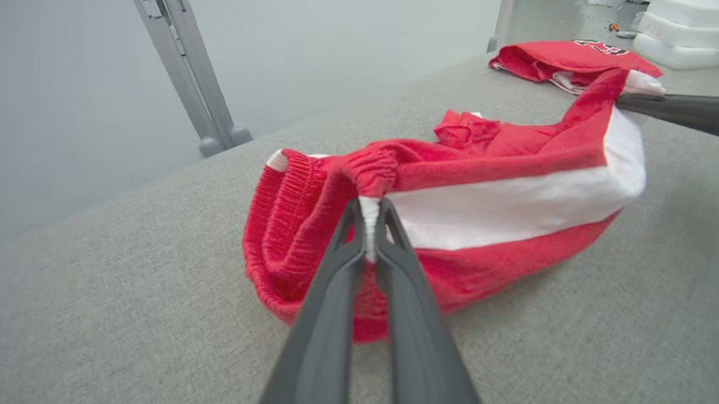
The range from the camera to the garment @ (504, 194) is 15.0 centimeters.
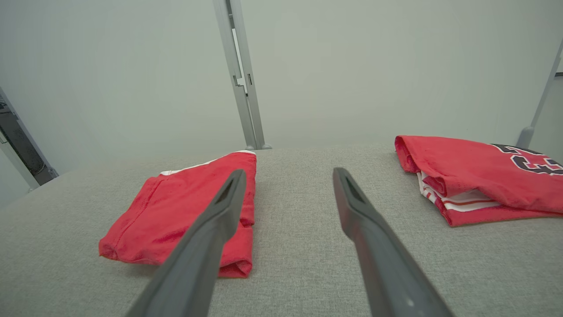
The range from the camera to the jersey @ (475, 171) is 27.0 centimeters.
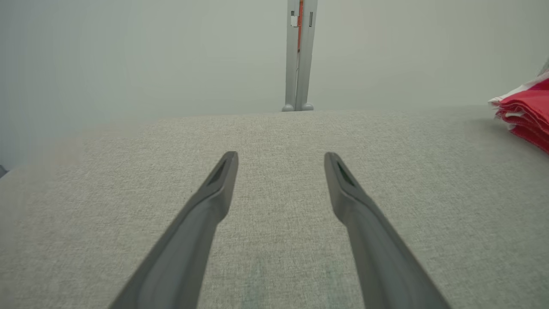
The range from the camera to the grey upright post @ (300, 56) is 60.8 centimeters.
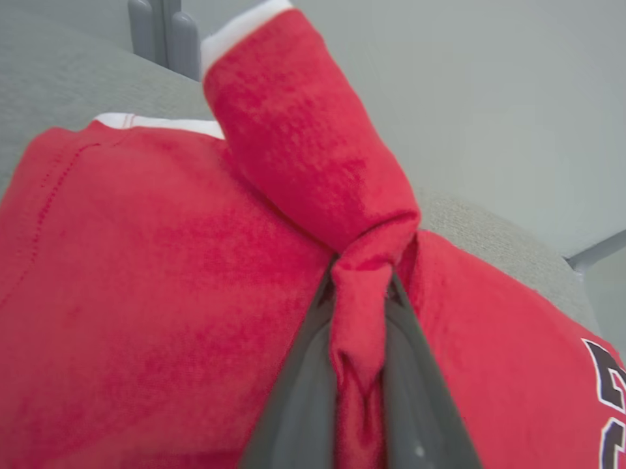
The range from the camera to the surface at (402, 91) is 51.1 centimeters.
